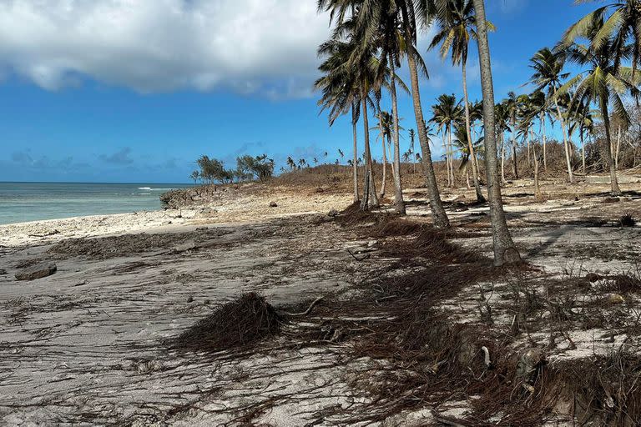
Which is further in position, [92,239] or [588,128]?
[588,128]

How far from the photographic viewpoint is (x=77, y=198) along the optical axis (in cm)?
6788

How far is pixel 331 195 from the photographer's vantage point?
4053 centimetres

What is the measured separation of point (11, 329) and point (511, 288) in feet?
23.6

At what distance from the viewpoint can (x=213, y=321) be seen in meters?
4.98

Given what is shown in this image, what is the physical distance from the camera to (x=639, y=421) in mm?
2324

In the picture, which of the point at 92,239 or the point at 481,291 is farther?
the point at 92,239

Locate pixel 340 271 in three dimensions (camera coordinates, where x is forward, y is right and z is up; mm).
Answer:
(8086, 417, -1233)

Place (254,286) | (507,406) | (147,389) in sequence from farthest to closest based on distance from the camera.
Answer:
1. (254,286)
2. (147,389)
3. (507,406)

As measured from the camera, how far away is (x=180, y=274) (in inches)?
340

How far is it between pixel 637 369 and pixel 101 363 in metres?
4.97

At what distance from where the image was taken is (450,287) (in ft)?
18.7

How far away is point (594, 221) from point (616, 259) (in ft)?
21.1

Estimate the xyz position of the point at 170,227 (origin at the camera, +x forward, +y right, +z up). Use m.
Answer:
(20.44, -8.05, -0.74)

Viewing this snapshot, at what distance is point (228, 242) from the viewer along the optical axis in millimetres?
13391

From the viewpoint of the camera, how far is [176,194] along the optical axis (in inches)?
2341

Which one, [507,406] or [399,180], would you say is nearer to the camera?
[507,406]

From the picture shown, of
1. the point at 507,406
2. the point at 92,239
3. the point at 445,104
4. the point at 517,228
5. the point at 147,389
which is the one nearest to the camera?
the point at 507,406

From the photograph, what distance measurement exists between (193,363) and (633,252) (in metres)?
7.73

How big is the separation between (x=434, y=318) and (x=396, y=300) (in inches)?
50.4

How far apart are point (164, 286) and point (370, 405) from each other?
19.0 feet

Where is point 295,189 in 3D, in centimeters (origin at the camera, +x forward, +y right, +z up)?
(4972, -333, 311)

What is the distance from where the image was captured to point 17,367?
425 centimetres
